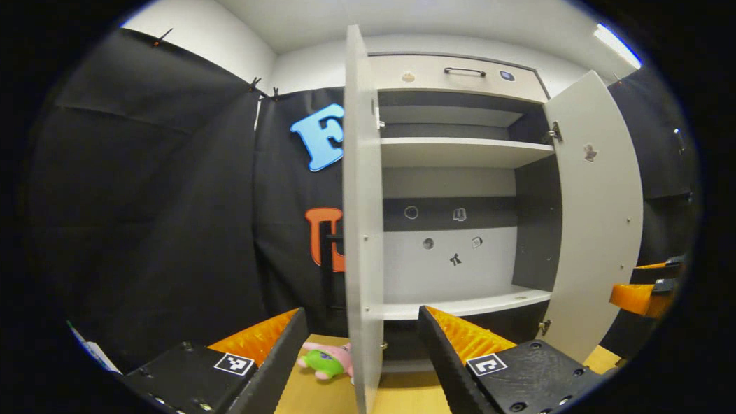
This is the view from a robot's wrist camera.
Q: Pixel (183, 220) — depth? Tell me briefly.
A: It's about 56 centimeters away.
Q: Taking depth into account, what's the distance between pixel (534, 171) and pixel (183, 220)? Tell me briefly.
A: Somewhere around 109 centimeters.
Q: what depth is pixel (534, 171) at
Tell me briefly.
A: Somewhere near 48 centimeters.
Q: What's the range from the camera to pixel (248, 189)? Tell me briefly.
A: 86 centimeters.
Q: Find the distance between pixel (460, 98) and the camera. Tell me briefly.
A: Its depth is about 42 centimeters.
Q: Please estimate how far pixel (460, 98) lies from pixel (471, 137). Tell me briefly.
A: ~21 centimeters
